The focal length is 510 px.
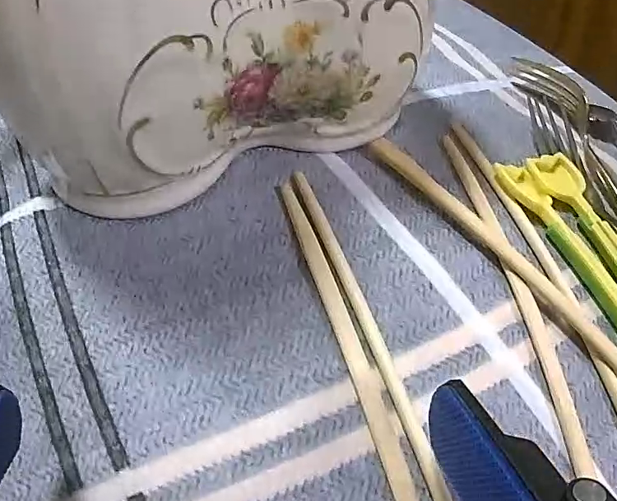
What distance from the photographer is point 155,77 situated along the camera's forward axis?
0.417 feet

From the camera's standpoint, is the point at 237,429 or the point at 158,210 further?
the point at 158,210

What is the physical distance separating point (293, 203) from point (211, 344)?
6.1cm

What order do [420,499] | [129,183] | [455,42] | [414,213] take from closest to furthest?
1. [420,499]
2. [129,183]
3. [414,213]
4. [455,42]

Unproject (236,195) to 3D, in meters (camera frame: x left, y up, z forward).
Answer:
(0.026, 0.020, 0.186)

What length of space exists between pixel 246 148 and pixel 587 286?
5.64 inches

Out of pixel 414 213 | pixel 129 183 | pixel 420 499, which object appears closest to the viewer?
pixel 420 499

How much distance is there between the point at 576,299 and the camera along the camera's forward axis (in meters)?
0.163

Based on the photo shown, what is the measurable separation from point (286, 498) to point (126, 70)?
0.392 feet

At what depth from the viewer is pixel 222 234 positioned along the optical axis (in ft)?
0.570

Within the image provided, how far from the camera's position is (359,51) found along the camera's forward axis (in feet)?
0.525

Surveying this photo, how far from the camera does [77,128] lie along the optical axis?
132mm

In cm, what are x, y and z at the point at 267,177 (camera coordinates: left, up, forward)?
(1.5, 2.8, 19.3)

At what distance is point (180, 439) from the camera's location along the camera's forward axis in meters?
0.127

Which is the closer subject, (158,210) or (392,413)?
(392,413)

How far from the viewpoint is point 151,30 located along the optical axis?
11.8 cm

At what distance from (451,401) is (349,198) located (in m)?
0.098

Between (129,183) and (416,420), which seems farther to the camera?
(129,183)

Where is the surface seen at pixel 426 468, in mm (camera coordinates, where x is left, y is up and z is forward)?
(-34, -58, 126)

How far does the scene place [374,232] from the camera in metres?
0.179

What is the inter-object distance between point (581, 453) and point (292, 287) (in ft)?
0.351

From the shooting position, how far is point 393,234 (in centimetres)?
17.9

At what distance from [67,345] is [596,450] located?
0.552ft
